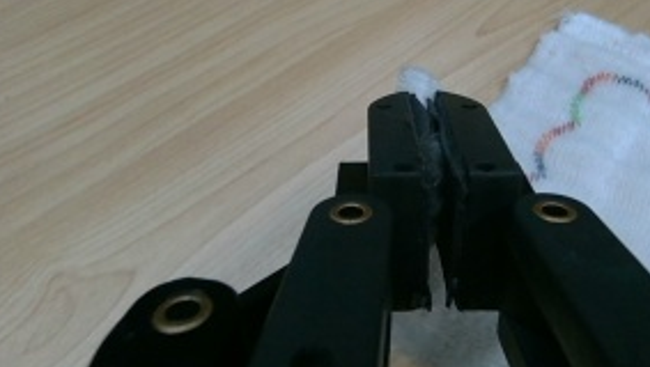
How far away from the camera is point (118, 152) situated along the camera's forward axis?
20.7cm

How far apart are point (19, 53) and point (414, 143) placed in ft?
0.725

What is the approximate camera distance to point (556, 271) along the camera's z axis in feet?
0.197

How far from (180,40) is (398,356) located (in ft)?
0.551

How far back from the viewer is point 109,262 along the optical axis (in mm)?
185

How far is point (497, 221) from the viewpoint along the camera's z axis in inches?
3.12

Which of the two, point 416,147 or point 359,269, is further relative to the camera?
point 416,147

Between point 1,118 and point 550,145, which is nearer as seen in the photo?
point 550,145

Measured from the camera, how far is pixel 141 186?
198mm

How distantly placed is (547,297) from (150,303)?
0.049m

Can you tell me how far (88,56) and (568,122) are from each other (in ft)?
0.695

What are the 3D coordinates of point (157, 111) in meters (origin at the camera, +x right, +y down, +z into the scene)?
(-0.069, -0.030, 0.216)

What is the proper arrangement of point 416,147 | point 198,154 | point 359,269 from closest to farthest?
1. point 359,269
2. point 416,147
3. point 198,154

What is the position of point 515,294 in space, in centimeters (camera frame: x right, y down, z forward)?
(3.1, 1.8, 7.8)

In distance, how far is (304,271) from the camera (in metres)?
0.063

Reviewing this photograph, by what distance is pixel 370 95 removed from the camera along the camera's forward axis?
0.689ft

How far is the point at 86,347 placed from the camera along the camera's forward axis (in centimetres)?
17.2

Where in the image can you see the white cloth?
(421, 83)
